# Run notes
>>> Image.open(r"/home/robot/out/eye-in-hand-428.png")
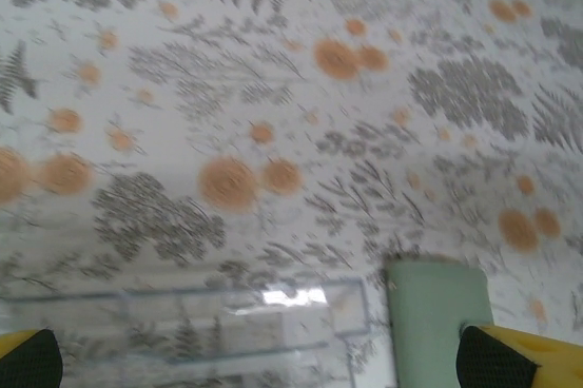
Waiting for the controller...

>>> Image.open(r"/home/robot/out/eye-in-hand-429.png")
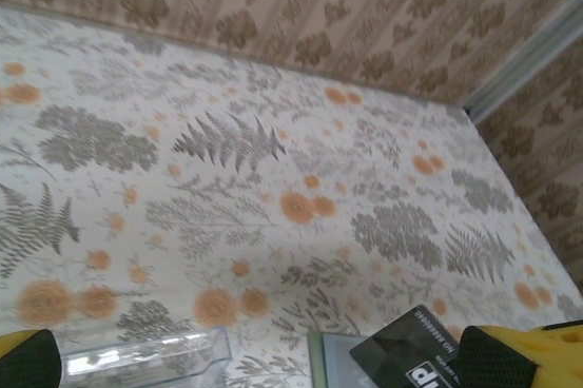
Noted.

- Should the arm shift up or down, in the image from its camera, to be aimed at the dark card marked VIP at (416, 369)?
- Down.
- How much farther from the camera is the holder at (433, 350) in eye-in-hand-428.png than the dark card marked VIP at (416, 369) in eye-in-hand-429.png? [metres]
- 0.051 m.
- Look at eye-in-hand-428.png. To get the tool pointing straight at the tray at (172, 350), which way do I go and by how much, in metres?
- 0.046 m to the left, 0.109 m down.
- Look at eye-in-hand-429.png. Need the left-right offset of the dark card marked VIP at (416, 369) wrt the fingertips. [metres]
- 0.089 m to the right.
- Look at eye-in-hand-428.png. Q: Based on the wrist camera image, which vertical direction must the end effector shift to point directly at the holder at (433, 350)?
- Down.
